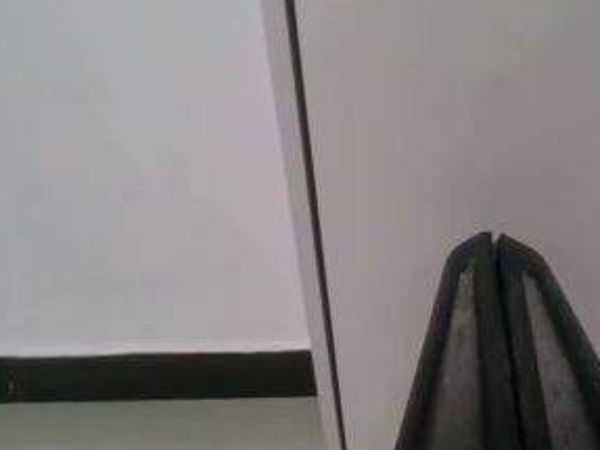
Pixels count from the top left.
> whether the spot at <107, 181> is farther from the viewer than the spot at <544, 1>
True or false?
true
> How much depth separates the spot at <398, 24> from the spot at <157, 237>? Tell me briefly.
40.3 centimetres behind.
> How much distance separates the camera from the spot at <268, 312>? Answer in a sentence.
That's 68.9 centimetres.
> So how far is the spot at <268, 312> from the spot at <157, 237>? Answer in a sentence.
That's roughly 12.5 centimetres.
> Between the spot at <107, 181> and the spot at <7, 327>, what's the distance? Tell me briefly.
Around 21.8 centimetres.
